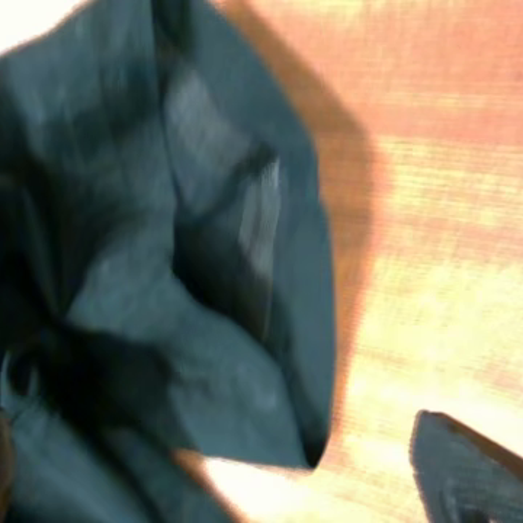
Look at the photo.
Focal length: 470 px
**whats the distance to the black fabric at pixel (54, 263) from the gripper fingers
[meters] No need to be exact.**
approx 0.15 m

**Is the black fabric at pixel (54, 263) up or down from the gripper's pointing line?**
down

